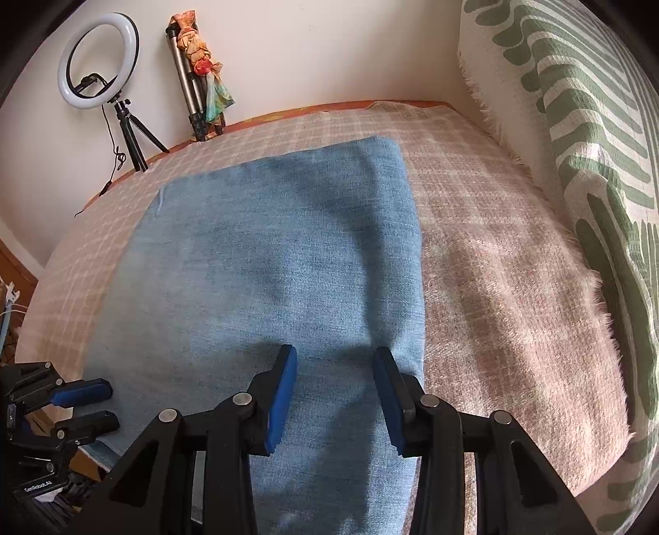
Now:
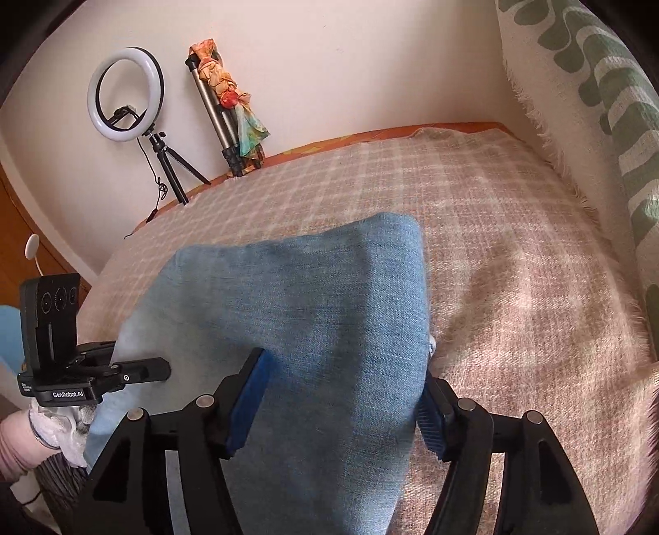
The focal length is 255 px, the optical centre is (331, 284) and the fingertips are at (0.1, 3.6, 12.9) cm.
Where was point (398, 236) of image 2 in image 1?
[390, 151]
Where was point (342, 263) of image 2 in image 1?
[349, 169]
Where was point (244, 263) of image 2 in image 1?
[243, 179]
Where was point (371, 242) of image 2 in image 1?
[372, 155]
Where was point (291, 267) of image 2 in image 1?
[300, 175]
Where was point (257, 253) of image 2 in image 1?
[256, 169]
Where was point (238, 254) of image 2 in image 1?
[235, 172]
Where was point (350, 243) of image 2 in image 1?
[353, 155]
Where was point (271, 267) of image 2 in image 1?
[275, 179]
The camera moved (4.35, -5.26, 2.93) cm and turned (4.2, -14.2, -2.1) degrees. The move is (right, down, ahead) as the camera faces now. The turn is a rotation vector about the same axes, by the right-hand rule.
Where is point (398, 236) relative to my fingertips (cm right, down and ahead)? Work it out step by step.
In image 1: (390, 151)
Lens distortion: too large to triangulate
Estimated depth ~ 11.1 cm
Right of the camera = (x - centre x) * depth / focal length = (398 - 331) * 11.1 / 255 = 2.9 cm
Down from the camera = (y - centre y) * depth / focal length = (236 - 284) * 11.1 / 255 = -2.1 cm
From the fingertips = (right, down, depth) - fingertips = (2.9, -2.1, 11.1) - (0.1, 3.6, 12.9) = (2.8, -5.7, -1.8) cm
Between the fingers? no
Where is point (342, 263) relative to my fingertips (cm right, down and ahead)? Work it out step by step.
In image 1: (349, 169)
Lens distortion: too large to triangulate
Estimated depth ~ 11.7 cm
Right of the camera = (x - centre x) * depth / focal length = (342 - 331) * 11.7 / 255 = 0.5 cm
Down from the camera = (y - centre y) * depth / focal length = (263 - 284) * 11.7 / 255 = -1.0 cm
From the fingertips = (right, down, depth) - fingertips = (0.5, -1.0, 11.7) - (0.1, 3.6, 12.9) = (0.4, -4.6, -1.2) cm
Between the fingers? no
